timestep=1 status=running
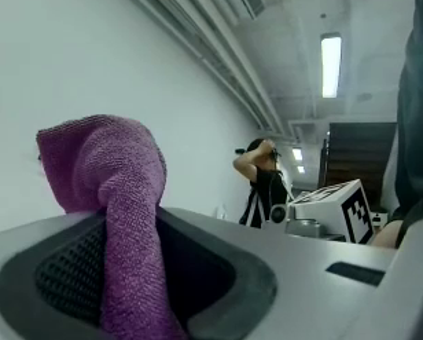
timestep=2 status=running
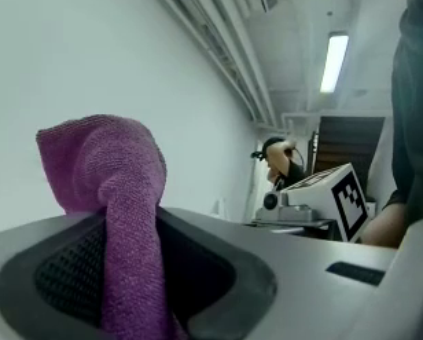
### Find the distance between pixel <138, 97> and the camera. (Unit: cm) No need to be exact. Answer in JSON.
{"value_cm": 127}

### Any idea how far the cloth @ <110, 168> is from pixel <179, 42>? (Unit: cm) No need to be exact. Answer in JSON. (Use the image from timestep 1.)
{"value_cm": 216}

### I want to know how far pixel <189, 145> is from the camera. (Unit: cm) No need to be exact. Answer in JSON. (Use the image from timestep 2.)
{"value_cm": 203}

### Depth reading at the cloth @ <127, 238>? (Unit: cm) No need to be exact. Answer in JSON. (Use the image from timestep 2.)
{"value_cm": 9}

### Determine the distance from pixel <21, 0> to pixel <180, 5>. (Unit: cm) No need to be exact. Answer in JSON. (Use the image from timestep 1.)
{"value_cm": 121}

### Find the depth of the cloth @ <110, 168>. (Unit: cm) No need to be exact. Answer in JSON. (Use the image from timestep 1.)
{"value_cm": 9}

